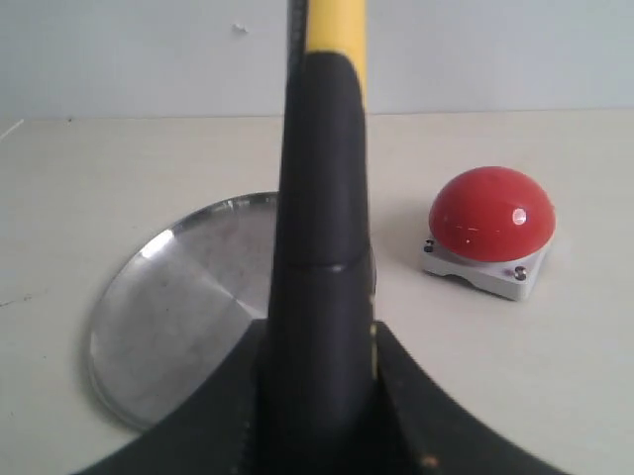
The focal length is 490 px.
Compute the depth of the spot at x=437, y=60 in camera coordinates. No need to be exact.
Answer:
Approximately 53 centimeters.
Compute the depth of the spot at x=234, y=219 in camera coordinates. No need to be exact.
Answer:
Approximately 52 centimeters.
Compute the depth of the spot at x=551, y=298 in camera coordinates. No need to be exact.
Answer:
Approximately 36 centimeters.
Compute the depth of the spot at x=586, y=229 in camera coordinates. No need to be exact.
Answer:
Approximately 40 centimeters.
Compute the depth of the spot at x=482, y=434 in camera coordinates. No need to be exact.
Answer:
Approximately 7 centimeters.
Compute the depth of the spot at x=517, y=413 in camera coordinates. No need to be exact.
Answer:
Approximately 31 centimeters.
